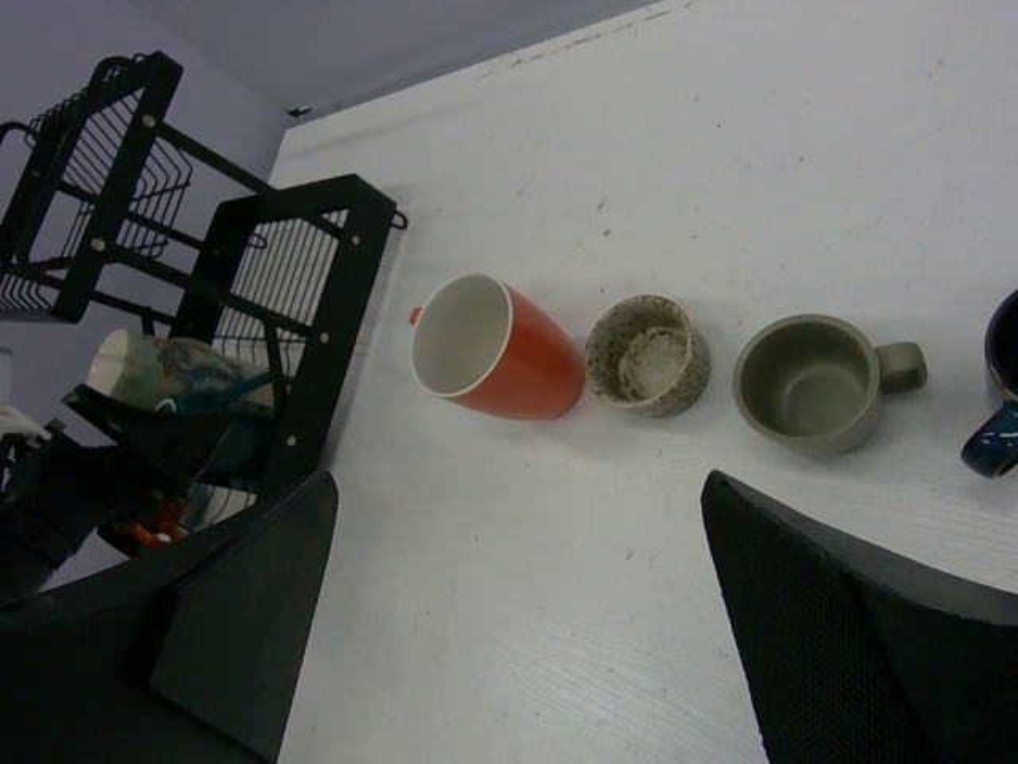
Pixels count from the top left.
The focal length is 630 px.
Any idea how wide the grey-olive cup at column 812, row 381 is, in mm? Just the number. 67
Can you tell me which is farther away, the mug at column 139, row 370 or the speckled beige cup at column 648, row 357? mug
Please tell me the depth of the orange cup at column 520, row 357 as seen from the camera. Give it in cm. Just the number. 36.5
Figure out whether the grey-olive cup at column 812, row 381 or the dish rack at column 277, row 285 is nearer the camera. grey-olive cup
